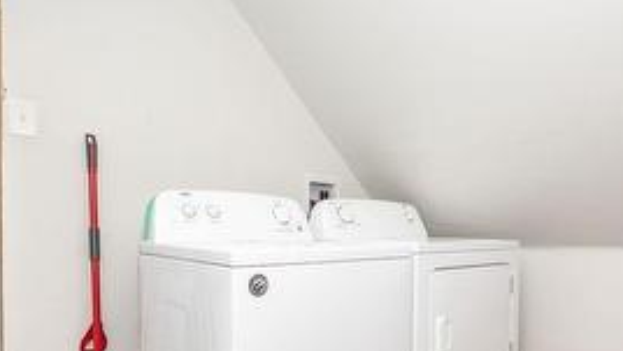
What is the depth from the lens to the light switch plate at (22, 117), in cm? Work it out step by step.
Edges: (22, 98), (22, 136)
Real size across the view ≈ 13.1 cm
Size in pixels = 136 − 98 = 38 px
Focal length ≈ 460 px
Distance from the camera = focal length × real size / size in pixels = 460 × 13.1 / 38 = 158.6 cm
